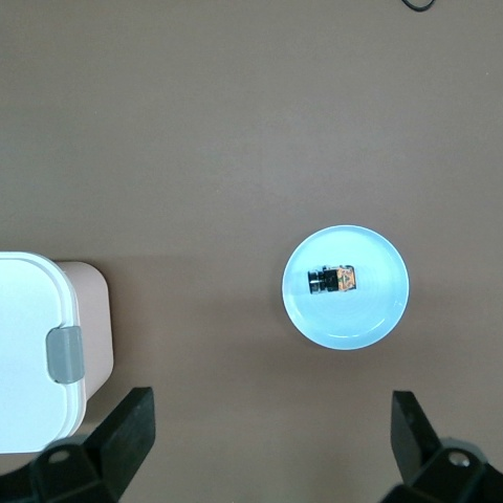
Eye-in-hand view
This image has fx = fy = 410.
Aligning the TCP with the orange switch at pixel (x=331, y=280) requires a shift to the right.
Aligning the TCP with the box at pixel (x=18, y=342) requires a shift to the left.
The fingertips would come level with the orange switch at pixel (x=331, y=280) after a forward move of 0.423 meters.
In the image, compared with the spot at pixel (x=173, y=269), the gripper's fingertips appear lower.
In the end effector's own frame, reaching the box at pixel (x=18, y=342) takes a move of 0.313 meters to the left, 0.076 meters down and 0.292 meters forward.
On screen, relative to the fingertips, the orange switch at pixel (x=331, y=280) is higher.
